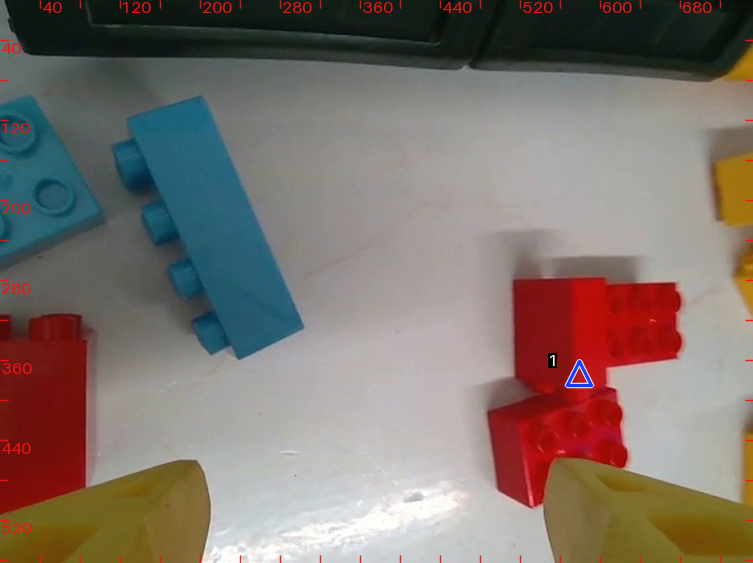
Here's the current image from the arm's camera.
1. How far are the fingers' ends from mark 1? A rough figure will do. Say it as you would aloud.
One hundred eight millimetres.
